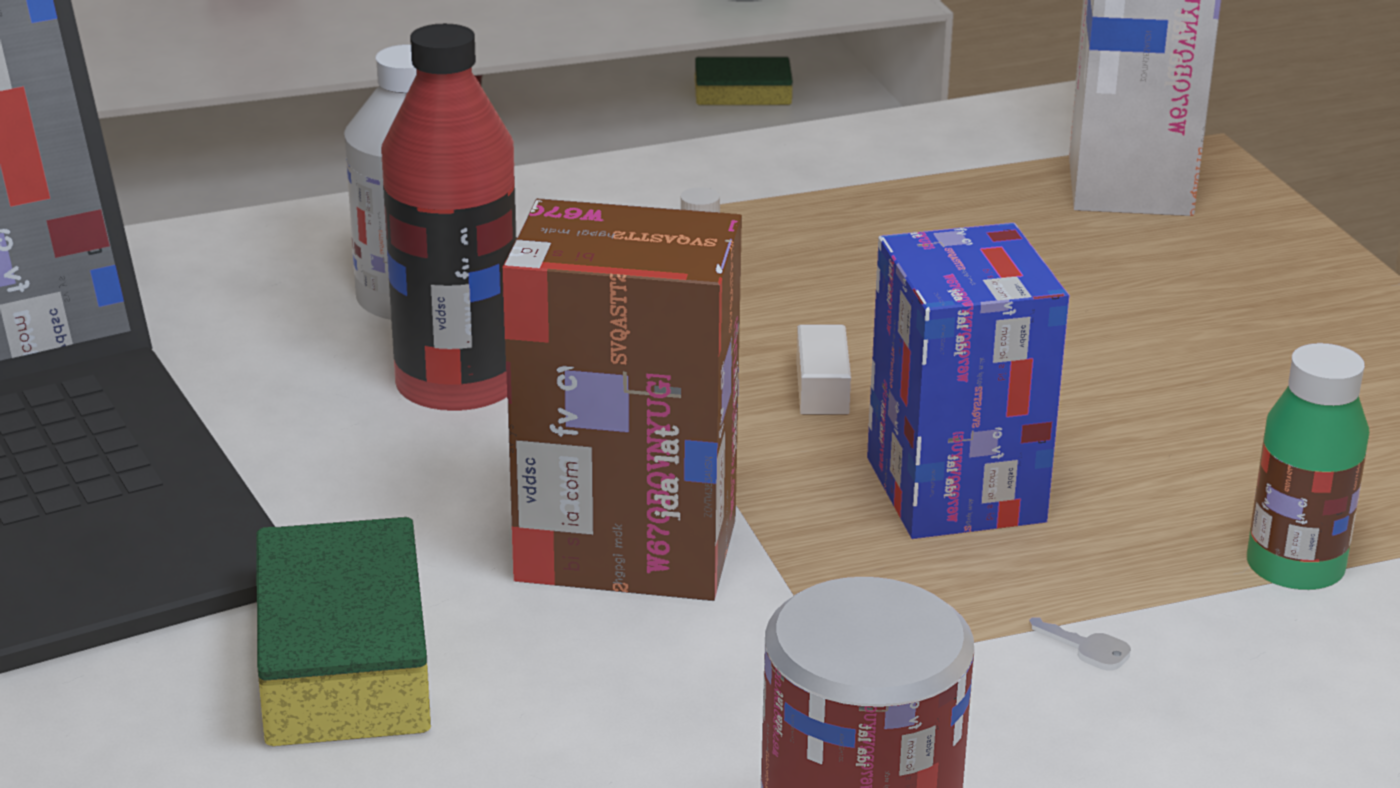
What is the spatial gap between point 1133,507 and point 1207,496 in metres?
0.037

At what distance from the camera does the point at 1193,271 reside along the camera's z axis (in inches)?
52.99

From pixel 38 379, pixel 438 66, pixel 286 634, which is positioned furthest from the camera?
pixel 38 379

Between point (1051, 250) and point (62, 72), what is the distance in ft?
1.753

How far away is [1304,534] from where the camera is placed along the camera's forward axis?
3.520ft

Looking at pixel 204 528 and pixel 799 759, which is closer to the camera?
pixel 799 759

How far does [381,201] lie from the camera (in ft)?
4.122

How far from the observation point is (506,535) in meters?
1.119

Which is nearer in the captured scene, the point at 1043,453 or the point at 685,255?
the point at 685,255

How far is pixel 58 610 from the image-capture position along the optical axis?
3.429 ft

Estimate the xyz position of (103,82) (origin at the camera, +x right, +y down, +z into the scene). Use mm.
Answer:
(-510, -266, 2117)

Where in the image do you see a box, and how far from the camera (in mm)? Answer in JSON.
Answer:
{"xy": [965, 379], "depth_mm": 1080}

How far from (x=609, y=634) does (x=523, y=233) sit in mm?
174

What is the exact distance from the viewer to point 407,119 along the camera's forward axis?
45.36 inches

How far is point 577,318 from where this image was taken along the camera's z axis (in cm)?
101.4

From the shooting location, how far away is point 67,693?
101.6 cm

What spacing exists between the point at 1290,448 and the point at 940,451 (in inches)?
5.94

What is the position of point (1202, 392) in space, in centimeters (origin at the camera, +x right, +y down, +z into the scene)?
(25.0, -0.1, 123.4)
